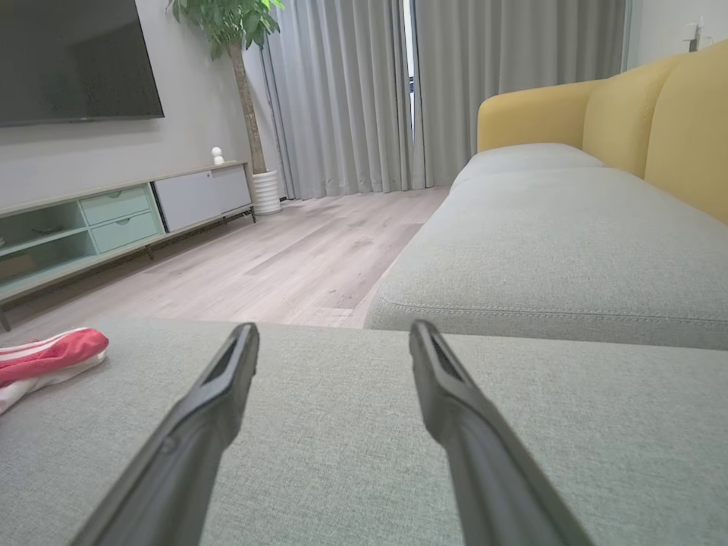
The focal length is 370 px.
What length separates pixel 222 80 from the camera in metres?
3.14

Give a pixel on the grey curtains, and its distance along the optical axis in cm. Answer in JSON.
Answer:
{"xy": [450, 92], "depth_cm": 325.4}

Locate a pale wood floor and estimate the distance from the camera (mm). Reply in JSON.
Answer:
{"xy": [299, 257], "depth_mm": 1955}

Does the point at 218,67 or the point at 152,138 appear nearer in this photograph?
the point at 152,138

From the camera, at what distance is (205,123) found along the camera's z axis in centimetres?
296.8

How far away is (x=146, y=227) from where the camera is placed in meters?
2.10

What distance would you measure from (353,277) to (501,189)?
0.72m

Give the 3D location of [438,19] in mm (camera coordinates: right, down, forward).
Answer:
(575, -1978, 3109)

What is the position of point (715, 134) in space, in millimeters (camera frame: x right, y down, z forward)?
(723, -284, 827)

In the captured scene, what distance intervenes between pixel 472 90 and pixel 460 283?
10.251 ft

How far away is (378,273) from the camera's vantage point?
160.0 cm

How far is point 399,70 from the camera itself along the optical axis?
10.865 feet

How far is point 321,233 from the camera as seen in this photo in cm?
238.3

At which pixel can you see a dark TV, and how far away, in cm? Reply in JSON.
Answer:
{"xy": [40, 61], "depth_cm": 177.8}

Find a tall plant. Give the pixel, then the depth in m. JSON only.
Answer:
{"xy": [230, 29], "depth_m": 2.896}

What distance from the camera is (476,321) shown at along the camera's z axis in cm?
52.5

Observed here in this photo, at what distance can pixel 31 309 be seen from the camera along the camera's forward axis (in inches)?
67.37

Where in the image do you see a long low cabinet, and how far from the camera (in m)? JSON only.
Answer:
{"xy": [71, 220], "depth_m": 1.802}

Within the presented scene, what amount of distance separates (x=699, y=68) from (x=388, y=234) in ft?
4.63

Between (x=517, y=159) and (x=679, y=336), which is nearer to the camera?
(x=679, y=336)

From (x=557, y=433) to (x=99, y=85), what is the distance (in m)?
2.74

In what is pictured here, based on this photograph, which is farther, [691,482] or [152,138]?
[152,138]
